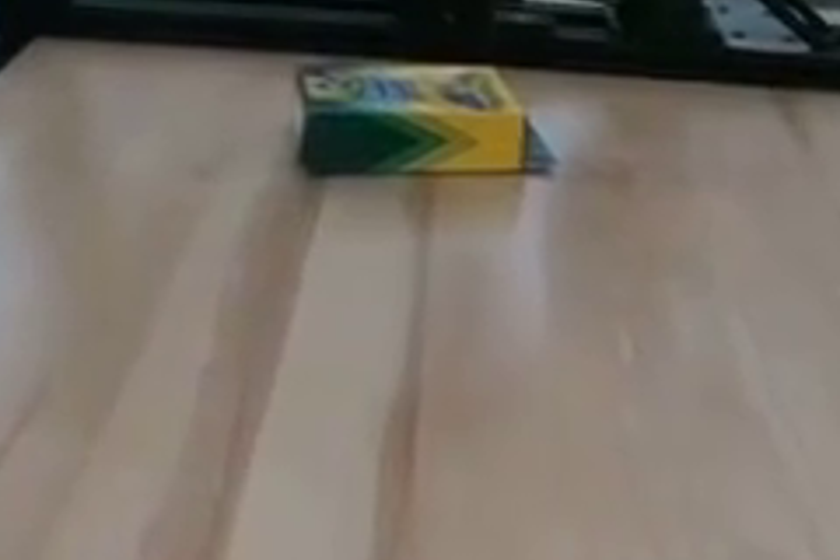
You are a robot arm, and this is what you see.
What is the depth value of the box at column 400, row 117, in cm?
I'd estimate 50.1 centimeters.
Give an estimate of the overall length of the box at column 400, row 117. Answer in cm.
Maybe 10.0 centimeters.
